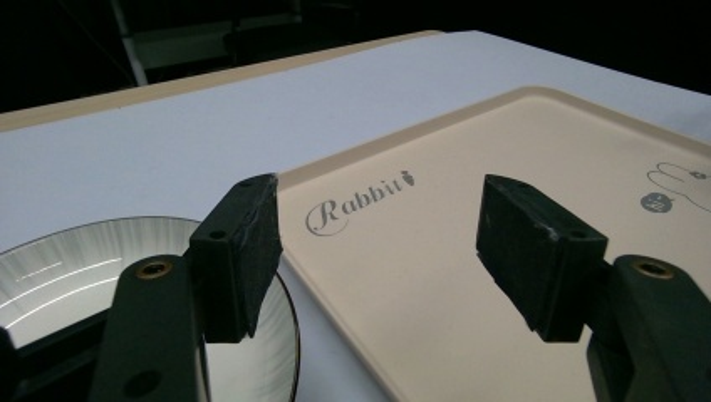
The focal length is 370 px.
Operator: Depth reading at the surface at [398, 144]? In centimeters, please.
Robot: It's roughly 32.7 cm from the lens.
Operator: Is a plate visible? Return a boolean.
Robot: true
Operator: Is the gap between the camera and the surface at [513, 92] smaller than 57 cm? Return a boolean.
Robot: true
